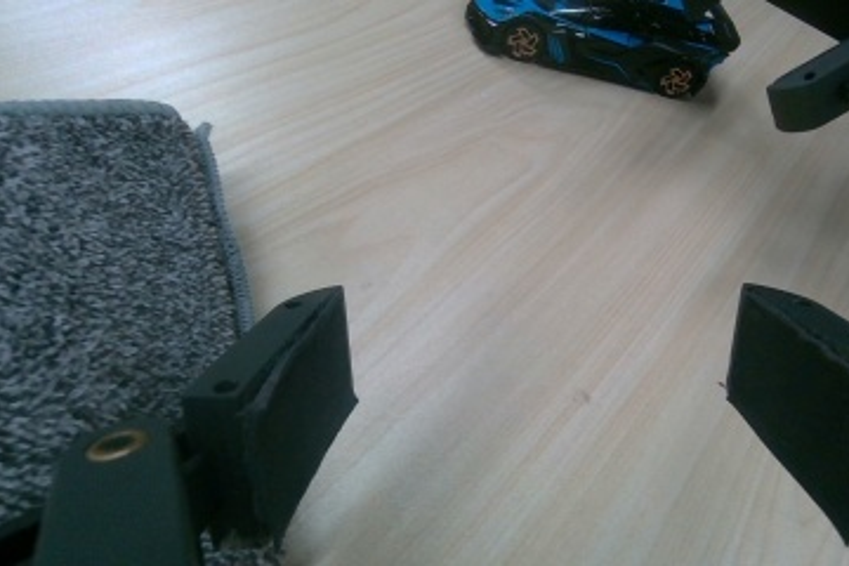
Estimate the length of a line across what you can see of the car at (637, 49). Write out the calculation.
Physical span ~ 14.0 cm
Edge pixels: (482, 49), (736, 49)
Apparent span = 736 - 482 = 254 px
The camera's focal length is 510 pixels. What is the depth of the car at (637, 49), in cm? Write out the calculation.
Distance = focal length * physical span / apparent span = 510 * 14.0 / 254 = 28.1 cm
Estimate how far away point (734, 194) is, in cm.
25.8
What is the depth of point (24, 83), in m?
0.20
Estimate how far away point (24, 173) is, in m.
0.13
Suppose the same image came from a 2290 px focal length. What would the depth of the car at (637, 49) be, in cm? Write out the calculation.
Distance = focal length * physical span / apparent span = 2290 * 14.0 / 254 = 126.2 cm
